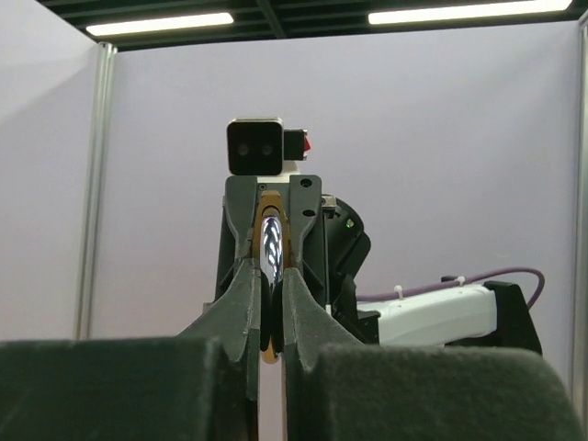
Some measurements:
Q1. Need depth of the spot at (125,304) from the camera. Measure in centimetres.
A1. 90.4 cm

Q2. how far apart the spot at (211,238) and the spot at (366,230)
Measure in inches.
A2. 13.0 in

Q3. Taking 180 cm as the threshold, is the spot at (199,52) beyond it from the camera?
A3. Nope

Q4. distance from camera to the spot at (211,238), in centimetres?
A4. 86.0 cm

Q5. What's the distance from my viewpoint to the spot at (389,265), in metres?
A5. 0.770 m

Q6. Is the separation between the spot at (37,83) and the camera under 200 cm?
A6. Yep

